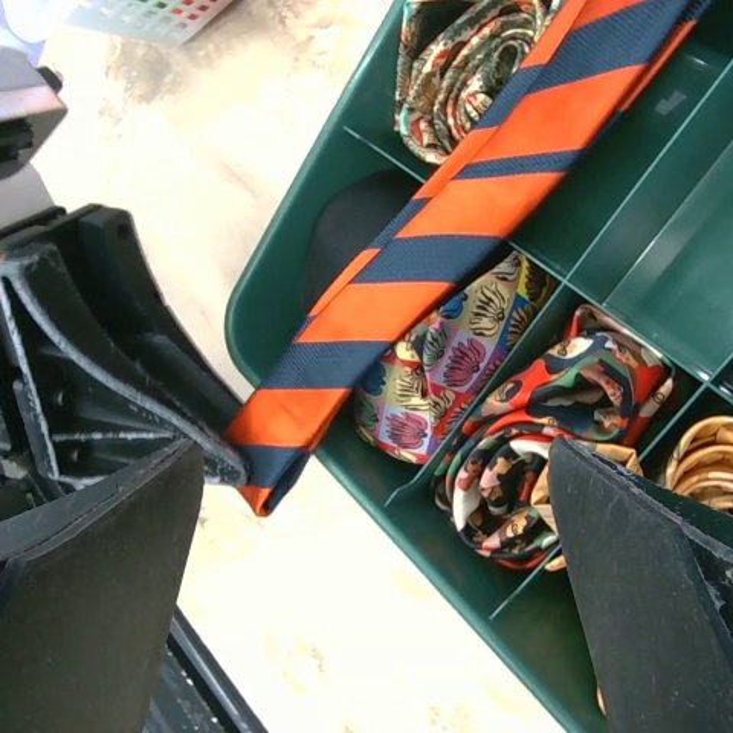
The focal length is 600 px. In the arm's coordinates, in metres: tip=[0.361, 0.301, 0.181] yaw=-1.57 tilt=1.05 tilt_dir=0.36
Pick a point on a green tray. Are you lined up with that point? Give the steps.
Green tray: pixel (704, 206)
Where the gripper would land if lowered straight down: (501, 438)
Gap right in the image ≈ 0.068 m
Gap up in the image ≈ 0.096 m
Image right, in the arm's axes = (cos(yaw), sin(yaw)) = (cos(-1.57), sin(-1.57)) = (0.001, -1.000)
Image up, in the arm's axes = (-sin(yaw), cos(yaw)) = (1.000, 0.001)
Move = gap right * image right + gap up * image up = 0.068 * (0.001, -1.000) + 0.096 * (1.000, 0.001) = (0.096, -0.068) m
Target = tip + move = (0.361, 0.301) + (0.096, -0.068) = (0.457, 0.233) m
Length of the move = sqrt(0.096^2 + (-0.068)^2) = 0.118 m
Lined up (within 0.02 m)? 0.118 >= 0.02, so no
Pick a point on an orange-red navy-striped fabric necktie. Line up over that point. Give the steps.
Orange-red navy-striped fabric necktie: pixel (602, 49)
Where the gripper would land if lowered straight down: (501, 438)
Gap right in the image ≈ 0.046 m
Gap up in the image ≈ 0.123 m
Image right, in the arm's axes = (cos(yaw), sin(yaw)) = (cos(-1.57), sin(-1.57)) = (0.001, -1.000)
Image up, in the arm's axes = (-sin(yaw), cos(yaw)) = (1.000, 0.001)
Move = gap right * image right + gap up * image up = 0.046 * (0.001, -1.000) + 0.123 * (1.000, 0.001) = (0.123, -0.046) m
Target = tip + move = (0.361, 0.301) + (0.123, -0.046) = (0.484, 0.255) m
Length of the move = sqrt(0.123^2 + (-0.046)^2) = 0.131 m
Lined up before the move (within 0.02 m)? 0.131 >= 0.02, so no
